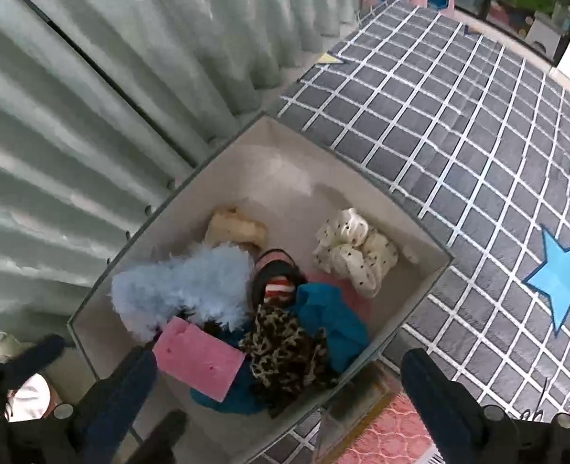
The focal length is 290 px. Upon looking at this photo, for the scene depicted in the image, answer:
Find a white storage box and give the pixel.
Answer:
(426, 281)

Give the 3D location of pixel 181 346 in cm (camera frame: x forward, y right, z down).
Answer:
(21.3, -8.3, 9.0)

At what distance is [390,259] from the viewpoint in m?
0.25

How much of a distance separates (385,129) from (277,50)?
885mm

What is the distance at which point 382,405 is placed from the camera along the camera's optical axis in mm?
127

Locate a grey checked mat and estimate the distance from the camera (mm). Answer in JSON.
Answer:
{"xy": [488, 127], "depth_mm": 306}

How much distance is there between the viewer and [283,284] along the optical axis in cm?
23.6

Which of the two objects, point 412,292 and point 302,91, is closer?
point 412,292

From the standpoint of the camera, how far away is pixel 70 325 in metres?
0.22

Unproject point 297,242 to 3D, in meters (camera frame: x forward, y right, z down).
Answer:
(0.307, 0.013, 0.011)

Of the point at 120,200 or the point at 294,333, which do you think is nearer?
the point at 294,333

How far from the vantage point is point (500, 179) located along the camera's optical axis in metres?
0.28

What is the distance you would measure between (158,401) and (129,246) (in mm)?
161

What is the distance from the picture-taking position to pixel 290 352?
19.5 cm

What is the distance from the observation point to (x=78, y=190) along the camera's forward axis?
0.67 metres

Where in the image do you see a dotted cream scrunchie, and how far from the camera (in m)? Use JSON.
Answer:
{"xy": [352, 248], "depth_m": 0.241}

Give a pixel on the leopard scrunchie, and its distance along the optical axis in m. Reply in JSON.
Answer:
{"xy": [284, 358], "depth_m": 0.194}

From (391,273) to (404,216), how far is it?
87 mm

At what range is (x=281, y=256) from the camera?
24.9 cm

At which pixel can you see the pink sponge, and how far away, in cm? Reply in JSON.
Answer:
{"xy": [197, 362], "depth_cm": 21.0}

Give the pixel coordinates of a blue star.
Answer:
[561, 281]

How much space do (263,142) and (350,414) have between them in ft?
0.82

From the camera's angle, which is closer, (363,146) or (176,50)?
(363,146)
